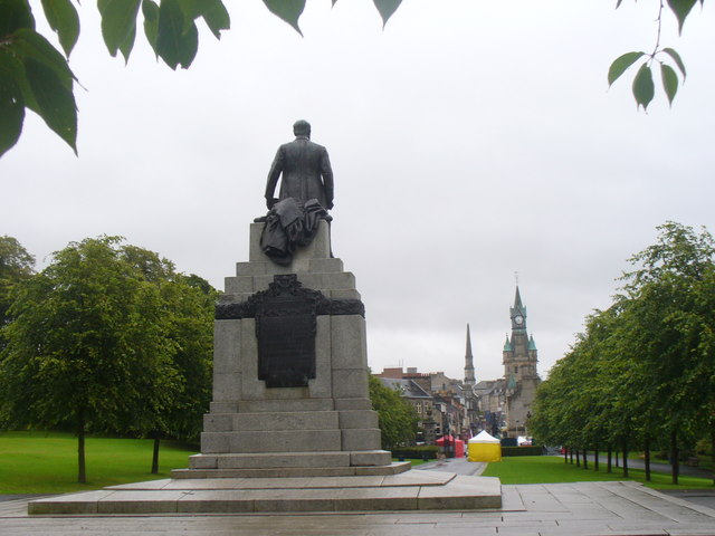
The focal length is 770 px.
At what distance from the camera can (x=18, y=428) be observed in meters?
33.9

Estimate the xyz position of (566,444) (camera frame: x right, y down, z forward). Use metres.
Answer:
(14.73, 12.45, 53.91)

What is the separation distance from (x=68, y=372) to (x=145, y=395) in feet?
12.0

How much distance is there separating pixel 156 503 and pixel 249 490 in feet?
5.26

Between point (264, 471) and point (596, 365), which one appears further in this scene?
point (596, 365)

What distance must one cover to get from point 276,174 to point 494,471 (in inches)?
1230

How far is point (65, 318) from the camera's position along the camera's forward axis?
105ft

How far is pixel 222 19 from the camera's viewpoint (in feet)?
8.27

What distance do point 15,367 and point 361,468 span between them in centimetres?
2177

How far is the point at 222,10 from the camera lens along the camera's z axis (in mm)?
2508

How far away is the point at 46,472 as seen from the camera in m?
34.7

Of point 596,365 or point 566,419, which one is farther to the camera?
point 566,419

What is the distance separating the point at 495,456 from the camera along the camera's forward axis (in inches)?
2751

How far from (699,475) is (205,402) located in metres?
33.7

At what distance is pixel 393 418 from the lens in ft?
261

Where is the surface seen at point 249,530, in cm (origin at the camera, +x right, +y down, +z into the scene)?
(-140, 341, 995)

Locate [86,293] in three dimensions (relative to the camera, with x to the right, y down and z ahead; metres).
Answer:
(-11.50, 1.07, 32.53)

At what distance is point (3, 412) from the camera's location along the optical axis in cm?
3162

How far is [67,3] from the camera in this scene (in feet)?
6.95

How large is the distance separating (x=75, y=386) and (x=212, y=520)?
22336 mm

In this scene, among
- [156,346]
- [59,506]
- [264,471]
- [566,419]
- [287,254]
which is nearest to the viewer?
[59,506]

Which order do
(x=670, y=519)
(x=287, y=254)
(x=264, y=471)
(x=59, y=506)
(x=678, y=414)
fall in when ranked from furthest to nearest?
(x=678, y=414) > (x=287, y=254) > (x=264, y=471) > (x=59, y=506) > (x=670, y=519)

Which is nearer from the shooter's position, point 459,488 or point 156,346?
point 459,488
